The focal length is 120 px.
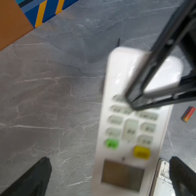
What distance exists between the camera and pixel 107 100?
3.94 inches

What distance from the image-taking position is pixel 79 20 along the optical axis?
43.0 cm

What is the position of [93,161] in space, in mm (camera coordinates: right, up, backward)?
(-10, -135, -291)

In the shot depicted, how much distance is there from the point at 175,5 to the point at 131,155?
0.53 m

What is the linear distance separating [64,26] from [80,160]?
39.1cm

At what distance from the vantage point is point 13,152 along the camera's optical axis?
320 mm

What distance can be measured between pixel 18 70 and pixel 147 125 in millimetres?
411

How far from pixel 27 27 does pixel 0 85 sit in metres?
0.19

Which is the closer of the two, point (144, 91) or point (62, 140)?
point (144, 91)

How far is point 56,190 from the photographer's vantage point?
284 mm

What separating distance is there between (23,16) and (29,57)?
0.390ft

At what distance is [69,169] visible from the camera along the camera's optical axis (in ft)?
0.96

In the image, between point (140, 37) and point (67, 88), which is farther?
point (140, 37)

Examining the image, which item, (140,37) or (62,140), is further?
(140,37)

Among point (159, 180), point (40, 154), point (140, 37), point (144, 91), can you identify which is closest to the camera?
point (144, 91)

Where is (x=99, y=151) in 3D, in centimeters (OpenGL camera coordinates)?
(0.2, -4.4, -11.0)

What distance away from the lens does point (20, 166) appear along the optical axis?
30.8 cm

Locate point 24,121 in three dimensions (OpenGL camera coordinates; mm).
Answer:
(-184, -56, -340)

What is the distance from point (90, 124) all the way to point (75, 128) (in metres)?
0.04

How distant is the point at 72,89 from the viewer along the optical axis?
1.155ft

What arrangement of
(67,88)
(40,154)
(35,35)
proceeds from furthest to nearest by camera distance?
(35,35), (67,88), (40,154)

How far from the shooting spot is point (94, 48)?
0.39 metres

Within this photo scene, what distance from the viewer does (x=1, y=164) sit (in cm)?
31.5
